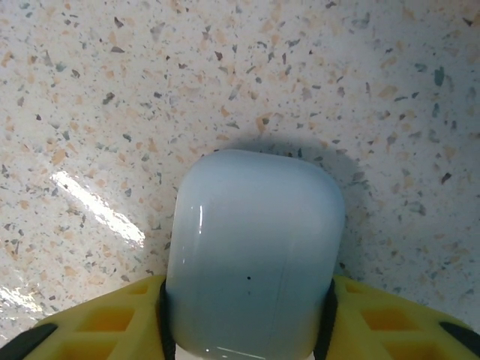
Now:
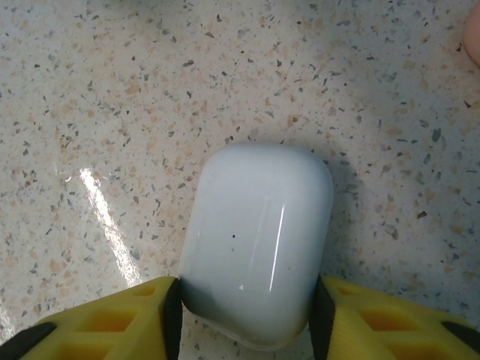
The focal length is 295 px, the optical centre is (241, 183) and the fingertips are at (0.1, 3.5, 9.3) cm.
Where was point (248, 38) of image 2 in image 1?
[167, 36]
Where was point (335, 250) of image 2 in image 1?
[361, 250]
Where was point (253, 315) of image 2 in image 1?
out of view
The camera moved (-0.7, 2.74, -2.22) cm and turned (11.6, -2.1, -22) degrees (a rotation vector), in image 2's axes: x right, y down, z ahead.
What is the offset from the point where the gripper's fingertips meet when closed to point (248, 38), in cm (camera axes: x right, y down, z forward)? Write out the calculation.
In image 1: (167, 36)
Lens distortion: small
With the camera's turn undone = (167, 36) rotated by (-11.6, 2.1, 22) degrees = (228, 91)
Disparity in y = 91 - 38 = 53 px
Pixels from centre = 91 - 183 = -92 px
Depth = (focal length · move down - pixels from centre · move ahead) / disparity = (295 · 2.74 - (-92) · (-2.22)) / 53 = (808.3 - 204.24) / 53 = 604.06 / 53 = 11.4 cm
Right of the camera = (x - centre x) · depth / focal length = (248 - 241) · 11.4 / 295 = 0.3 cm
Down from the camera = (y - centre y) · depth / focal length = (38 - 183) · 11.4 / 295 = -5.6 cm
From the fingertips = (right, down, depth) - fingertips = (0.3, -5.6, 11.4) - (0.1, 3.5, 9.3) = (0.2, -9.1, 2.1) cm
If I closed now, would that point be between the fingertips? no
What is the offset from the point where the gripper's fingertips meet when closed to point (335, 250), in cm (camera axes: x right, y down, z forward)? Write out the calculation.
In image 1: (361, 250)
Lens distortion: small
With the camera's turn undone = (361, 250) rotated by (-11.6, 2.1, 22) degrees = (335, 365)
Disparity in y = 365 - 250 = 115 px
Pixels from centre = 365 - 183 = 182 px
Depth = (focal length · move down - pixels from centre · move ahead) / disparity = (295 · 2.74 - 182 · (-2.22)) / 115 = (808.3 - (-404.04)) / 115 = 1212.34 / 115 = 10.5 cm
Right of the camera = (x - centre x) · depth / focal length = (335 - 241) · 10.5 / 295 = 3.3 cm
Down from the camera = (y - centre y) · depth / focal length = (250 - 183) · 10.5 / 295 = 2.4 cm
From the fingertips = (right, down, depth) - fingertips = (3.3, 2.4, 10.5) - (0.1, 3.5, 9.3) = (3.2, -1.1, 1.2) cm
If I closed now, would that point be between the fingertips? no
